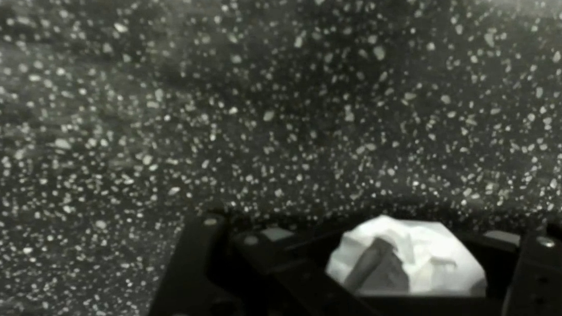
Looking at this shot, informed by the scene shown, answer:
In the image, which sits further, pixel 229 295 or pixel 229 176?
pixel 229 176

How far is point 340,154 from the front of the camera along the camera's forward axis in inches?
5.04

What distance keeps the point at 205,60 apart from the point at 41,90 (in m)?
0.05

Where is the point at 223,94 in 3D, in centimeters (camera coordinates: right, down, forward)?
(-1.8, -2.0, 12.0)

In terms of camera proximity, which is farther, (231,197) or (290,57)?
(231,197)

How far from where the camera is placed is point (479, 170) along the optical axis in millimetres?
128

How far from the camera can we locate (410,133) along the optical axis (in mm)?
123

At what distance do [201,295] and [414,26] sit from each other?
0.307 ft

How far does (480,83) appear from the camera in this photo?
0.11 metres

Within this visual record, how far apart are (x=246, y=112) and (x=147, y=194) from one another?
0.166ft

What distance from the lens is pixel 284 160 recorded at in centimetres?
13.0

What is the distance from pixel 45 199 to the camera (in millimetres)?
144

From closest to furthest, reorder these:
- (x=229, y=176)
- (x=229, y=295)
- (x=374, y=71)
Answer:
1. (x=229, y=295)
2. (x=374, y=71)
3. (x=229, y=176)

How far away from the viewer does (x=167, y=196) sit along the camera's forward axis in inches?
5.54

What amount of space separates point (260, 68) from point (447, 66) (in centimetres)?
5.7

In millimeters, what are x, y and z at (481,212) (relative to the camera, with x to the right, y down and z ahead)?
(74, 20, 136)

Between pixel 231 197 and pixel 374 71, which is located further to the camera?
pixel 231 197

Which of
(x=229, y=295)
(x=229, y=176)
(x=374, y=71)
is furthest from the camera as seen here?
(x=229, y=176)

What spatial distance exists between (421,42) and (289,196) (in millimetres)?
68

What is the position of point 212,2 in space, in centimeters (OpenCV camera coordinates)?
(-1.9, -4.4, 10.8)

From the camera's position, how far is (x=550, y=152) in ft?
0.40

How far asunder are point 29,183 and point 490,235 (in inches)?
6.39

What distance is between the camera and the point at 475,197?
13.3 cm
